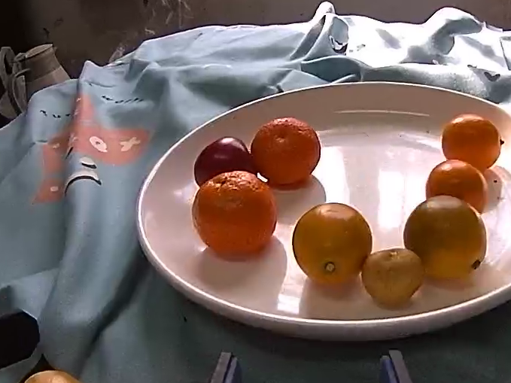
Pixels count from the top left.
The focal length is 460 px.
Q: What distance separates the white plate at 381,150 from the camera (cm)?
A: 32.0 cm
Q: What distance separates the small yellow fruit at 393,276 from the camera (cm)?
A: 19.6 cm
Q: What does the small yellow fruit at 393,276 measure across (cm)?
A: 2.7 cm
